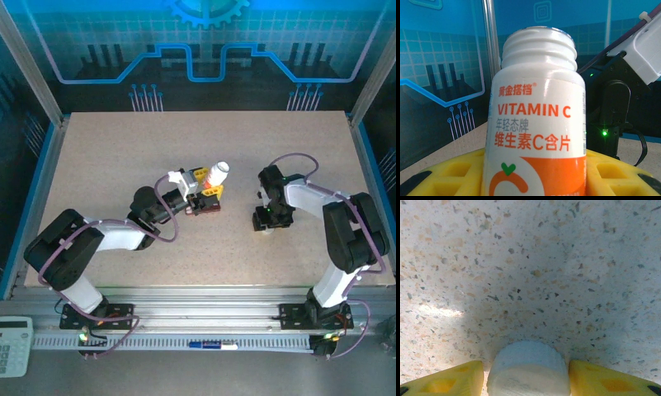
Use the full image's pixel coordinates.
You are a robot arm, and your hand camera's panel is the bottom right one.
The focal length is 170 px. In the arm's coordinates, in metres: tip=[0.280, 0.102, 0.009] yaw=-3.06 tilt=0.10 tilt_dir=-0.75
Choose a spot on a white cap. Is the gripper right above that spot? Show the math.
White cap: at (529, 374)
Spot straight below the gripper: (525, 368)
Offset right in the image ~ 0.002 m
Offset up in the image ~ 0.011 m, after correcting for the viewing angle (in raw pixels, the point is below the landing spot)
Image right, in the arm's axes = (cos(yaw), sin(yaw)) = (cos(-3.06), sin(-3.06)) = (-0.997, -0.082)
Image up, in the arm's axes = (-sin(yaw), cos(yaw)) = (0.082, -0.997)
Move = offset right * image right + offset up * image up = 0.002 * (-0.997, -0.082) + 0.011 * (0.082, -0.997) = (-0.001, -0.011) m
New position = tip + move = (0.280, 0.102) + (-0.001, -0.011) = (0.279, 0.091) m
Length of the move = sqrt((-0.001)**2 + (-0.011)**2) = 0.011 m
Lined up (within 0.02 m)? 0.011 < 0.02, so yes
